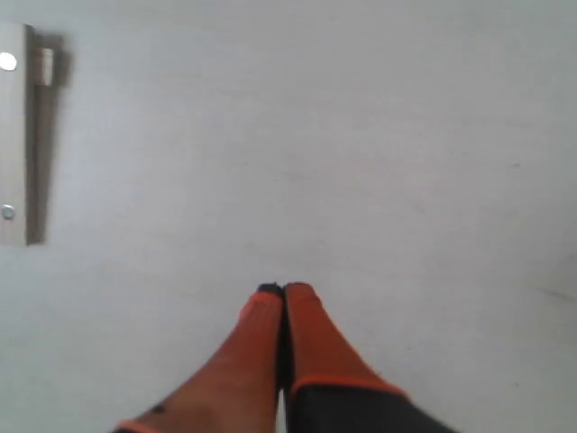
From where the picture was taken, the spot at x=40, y=123 is about 22.7 centimeters away.
Measured in 3D, the distance from the spot at x=310, y=202 to the spot at x=363, y=317 is 6.1 centimeters.
The 3D distance between the spot at x=90, y=56 and the spot at x=46, y=343 comes to 15.2 centimeters.
The spot at x=310, y=202 lies at roughly 21.2 centimeters from the camera.
The spot at x=46, y=343 appears at a camera distance of 24.0 centimeters.
